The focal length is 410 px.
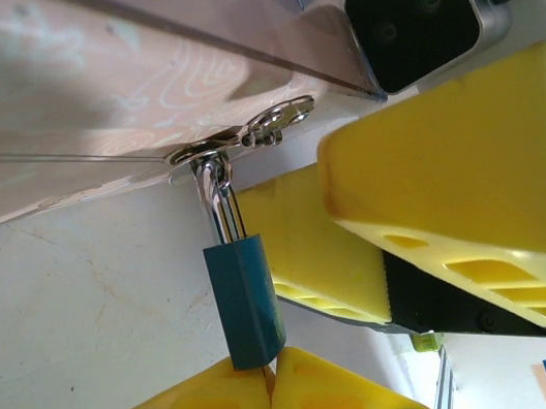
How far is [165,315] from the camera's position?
5.50 inches

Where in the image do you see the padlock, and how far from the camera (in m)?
(244, 302), 0.078 m

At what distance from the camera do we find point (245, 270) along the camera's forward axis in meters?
0.08

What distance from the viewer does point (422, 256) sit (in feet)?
0.22

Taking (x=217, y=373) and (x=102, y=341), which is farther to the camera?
(x=102, y=341)

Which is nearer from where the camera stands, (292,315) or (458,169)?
(458,169)

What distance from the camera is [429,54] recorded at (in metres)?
0.14

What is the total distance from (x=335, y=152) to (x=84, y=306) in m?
0.09

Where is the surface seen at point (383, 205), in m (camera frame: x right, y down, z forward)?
(0.017, 0.000, 0.062)

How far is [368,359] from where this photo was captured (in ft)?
1.03

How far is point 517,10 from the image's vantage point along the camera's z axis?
0.463ft

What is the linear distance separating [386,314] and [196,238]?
82mm

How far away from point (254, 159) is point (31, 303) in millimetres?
158

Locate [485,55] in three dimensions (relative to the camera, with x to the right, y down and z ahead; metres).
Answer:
(0.075, -0.053, 0.145)

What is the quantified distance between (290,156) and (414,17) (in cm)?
16.1

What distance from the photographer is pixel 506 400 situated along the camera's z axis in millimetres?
631

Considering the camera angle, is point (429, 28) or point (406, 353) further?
point (406, 353)

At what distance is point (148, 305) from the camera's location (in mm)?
134
